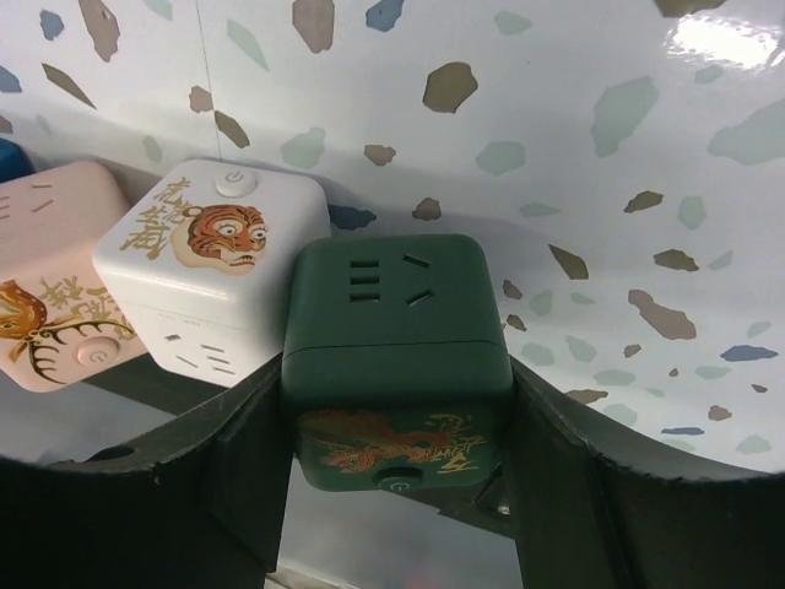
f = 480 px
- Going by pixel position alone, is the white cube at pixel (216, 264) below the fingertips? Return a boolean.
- False.
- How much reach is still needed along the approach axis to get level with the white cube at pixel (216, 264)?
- Roughly 13 mm ahead of the tips.
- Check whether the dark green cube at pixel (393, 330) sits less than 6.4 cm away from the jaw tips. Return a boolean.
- True
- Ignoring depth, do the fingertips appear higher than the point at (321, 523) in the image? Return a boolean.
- True.
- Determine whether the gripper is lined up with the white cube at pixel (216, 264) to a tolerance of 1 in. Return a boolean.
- False
